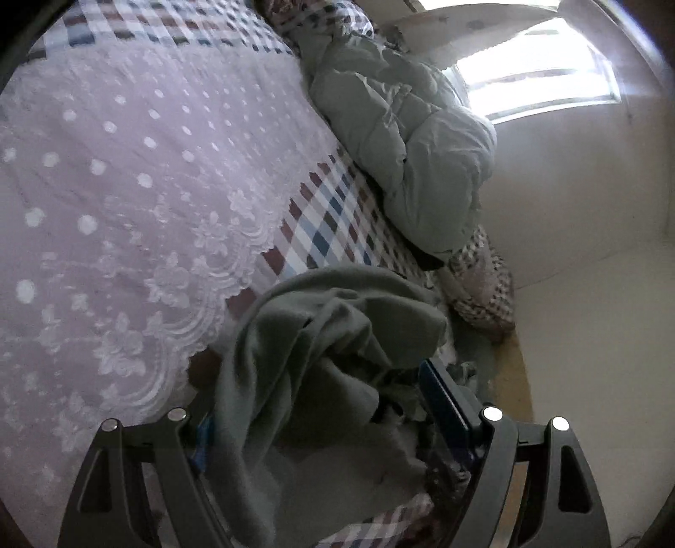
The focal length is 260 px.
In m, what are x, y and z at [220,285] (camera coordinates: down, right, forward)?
(-0.004, -0.064, 0.140)

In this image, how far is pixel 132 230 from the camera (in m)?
0.094

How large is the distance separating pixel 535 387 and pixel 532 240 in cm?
87.9

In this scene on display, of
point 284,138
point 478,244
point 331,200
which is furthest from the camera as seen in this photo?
point 478,244

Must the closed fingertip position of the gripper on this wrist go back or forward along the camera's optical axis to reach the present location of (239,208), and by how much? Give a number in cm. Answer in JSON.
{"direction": "forward", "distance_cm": 3.4}

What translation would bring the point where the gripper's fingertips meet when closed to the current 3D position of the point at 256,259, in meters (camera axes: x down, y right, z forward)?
(-0.057, -0.051, 0.039)

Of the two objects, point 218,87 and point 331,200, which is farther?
point 331,200

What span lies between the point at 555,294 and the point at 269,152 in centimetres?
191.6

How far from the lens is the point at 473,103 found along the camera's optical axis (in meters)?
0.914

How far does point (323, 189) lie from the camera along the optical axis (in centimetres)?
33.7

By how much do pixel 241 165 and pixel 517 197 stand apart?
1.482m

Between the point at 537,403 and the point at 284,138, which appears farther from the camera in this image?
the point at 537,403

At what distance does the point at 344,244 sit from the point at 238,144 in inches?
7.15

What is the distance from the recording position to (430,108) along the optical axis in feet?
1.586

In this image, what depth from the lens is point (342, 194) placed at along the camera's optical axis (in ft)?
1.272

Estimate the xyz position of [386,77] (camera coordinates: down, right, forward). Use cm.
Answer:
(-50.3, 12.6, 44.2)

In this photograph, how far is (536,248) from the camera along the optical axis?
4.151 feet

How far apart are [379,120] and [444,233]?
27.1cm

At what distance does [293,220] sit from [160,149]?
0.156 meters

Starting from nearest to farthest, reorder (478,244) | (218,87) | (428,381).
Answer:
(428,381), (218,87), (478,244)

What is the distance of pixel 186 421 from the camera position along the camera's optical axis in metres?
0.068

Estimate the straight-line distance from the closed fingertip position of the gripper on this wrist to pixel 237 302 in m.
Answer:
0.066

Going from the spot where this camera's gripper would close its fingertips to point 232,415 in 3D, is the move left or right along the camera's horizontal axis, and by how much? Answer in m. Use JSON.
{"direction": "left", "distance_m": 0.036}

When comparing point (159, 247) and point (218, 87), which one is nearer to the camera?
point (159, 247)

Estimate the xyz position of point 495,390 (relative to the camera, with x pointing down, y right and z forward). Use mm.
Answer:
(493, 815, 1047)

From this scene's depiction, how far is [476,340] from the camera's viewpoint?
116.6cm

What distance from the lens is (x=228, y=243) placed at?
149 mm
